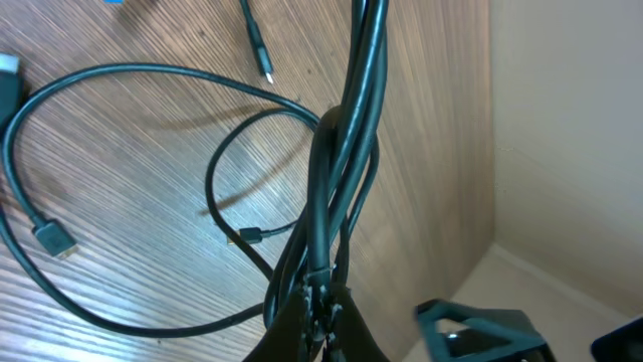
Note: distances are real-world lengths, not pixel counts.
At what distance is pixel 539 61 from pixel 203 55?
462 mm

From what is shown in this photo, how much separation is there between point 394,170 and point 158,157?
31.5cm

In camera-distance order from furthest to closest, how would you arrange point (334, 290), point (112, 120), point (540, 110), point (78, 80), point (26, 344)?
point (540, 110)
point (26, 344)
point (112, 120)
point (78, 80)
point (334, 290)

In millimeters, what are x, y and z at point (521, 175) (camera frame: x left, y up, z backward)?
(-411, 13, -666)

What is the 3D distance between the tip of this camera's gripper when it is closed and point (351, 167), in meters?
0.040

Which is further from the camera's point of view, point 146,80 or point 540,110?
point 540,110

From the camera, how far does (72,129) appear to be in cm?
20.9

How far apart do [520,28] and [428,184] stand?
258 mm

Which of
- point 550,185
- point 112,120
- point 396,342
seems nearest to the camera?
point 112,120

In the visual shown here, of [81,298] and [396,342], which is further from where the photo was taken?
[396,342]

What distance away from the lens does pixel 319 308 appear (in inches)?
3.28

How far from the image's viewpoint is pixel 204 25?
23.3cm

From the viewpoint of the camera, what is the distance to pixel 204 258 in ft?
1.048

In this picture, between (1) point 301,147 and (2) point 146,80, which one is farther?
(1) point 301,147

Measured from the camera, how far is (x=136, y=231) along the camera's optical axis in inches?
10.40

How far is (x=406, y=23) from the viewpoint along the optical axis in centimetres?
36.0

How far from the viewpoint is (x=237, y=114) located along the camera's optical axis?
0.912 feet

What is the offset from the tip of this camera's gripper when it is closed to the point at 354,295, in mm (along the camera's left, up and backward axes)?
(-55, -156, -452)

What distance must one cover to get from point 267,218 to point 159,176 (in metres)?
0.125

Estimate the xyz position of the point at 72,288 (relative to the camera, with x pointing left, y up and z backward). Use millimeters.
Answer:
(194, -83, -251)

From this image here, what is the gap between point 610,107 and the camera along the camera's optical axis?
439 mm

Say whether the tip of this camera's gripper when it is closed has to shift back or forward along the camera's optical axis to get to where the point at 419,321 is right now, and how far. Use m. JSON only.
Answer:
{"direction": "forward", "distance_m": 0.079}

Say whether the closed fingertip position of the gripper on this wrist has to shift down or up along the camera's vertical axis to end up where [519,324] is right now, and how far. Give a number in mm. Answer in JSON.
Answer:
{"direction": "down", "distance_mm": 48}

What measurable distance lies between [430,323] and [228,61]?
0.230 metres

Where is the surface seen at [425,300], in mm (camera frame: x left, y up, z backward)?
(-251, -287, -791)

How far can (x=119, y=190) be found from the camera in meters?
0.242

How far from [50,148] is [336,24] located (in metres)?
0.244
